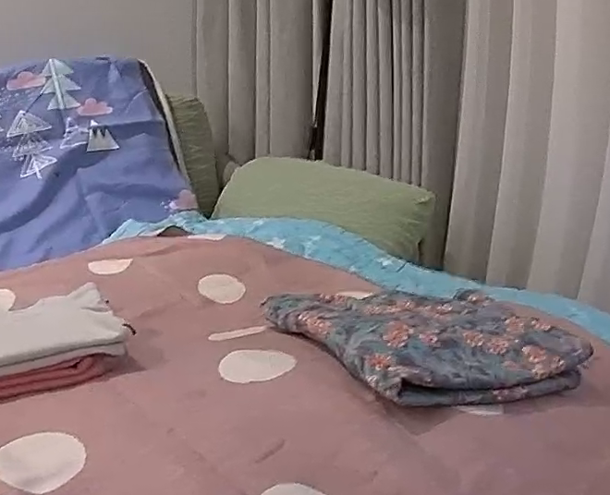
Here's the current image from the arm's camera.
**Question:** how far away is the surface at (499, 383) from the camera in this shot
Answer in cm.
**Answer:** I'd estimate 43.7 centimeters.

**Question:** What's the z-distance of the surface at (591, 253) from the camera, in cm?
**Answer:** The depth is 100.9 centimeters.

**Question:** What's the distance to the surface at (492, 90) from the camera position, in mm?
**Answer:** Looks like 1115 millimeters.

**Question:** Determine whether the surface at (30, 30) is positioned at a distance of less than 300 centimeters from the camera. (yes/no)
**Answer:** Yes

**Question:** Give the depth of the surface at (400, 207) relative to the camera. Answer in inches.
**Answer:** Looks like 42.5 inches.

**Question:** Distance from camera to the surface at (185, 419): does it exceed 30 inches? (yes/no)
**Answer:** No

